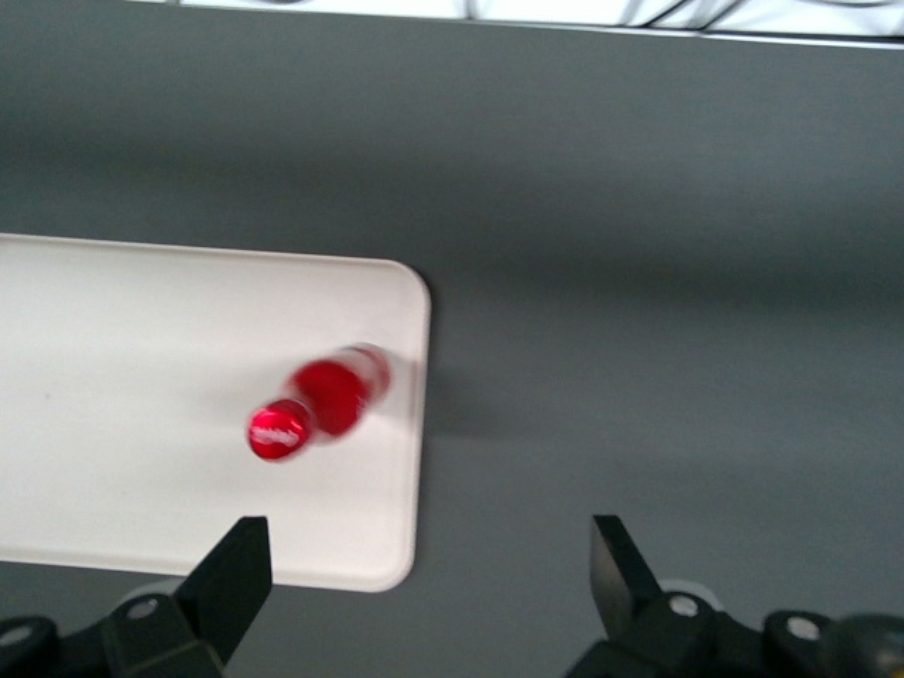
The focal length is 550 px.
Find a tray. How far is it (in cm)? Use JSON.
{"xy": [141, 353], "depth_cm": 44.2}
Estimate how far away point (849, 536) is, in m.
0.452
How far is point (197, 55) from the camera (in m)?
0.427
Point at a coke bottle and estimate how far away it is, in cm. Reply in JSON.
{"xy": [321, 401], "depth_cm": 29.0}
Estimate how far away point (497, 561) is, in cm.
45.5
